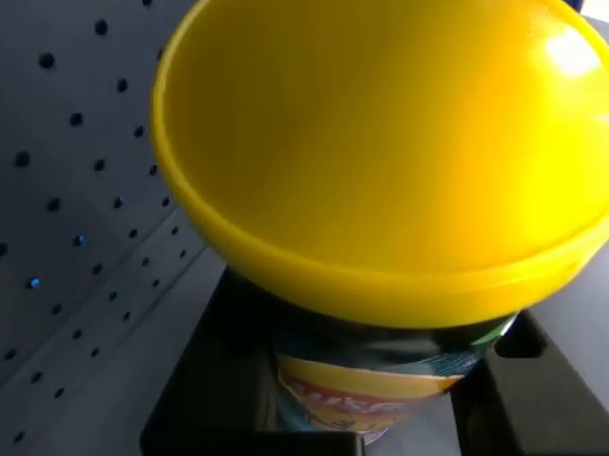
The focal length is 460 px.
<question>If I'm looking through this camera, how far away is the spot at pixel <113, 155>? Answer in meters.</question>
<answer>About 0.23 metres</answer>
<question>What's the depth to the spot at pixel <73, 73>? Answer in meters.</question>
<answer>About 0.19 metres</answer>
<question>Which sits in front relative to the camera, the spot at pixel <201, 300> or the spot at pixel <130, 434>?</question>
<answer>The spot at pixel <130, 434></answer>
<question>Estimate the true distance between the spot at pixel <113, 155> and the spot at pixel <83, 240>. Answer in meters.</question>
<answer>About 0.05 metres</answer>
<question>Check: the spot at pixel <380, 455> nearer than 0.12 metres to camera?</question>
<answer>No</answer>
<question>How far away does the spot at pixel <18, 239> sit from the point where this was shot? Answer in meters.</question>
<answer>About 0.20 metres</answer>
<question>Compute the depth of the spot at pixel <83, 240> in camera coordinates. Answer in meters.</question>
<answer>About 0.23 metres</answer>
